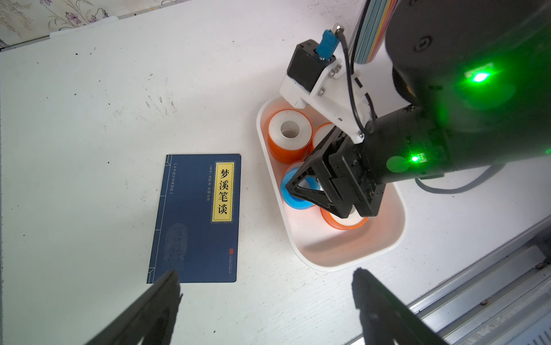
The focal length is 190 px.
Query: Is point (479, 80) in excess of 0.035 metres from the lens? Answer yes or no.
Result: Yes
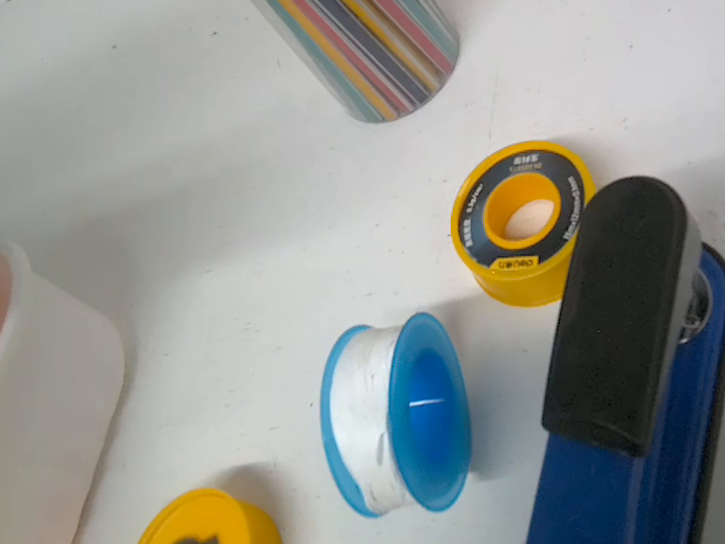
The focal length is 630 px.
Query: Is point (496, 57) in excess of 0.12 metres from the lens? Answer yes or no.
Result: Yes
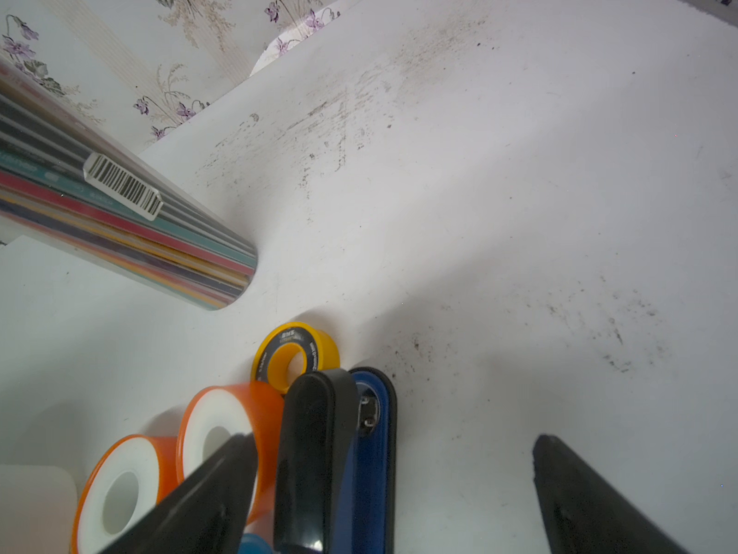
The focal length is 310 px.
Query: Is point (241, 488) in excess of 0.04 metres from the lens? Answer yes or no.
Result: Yes
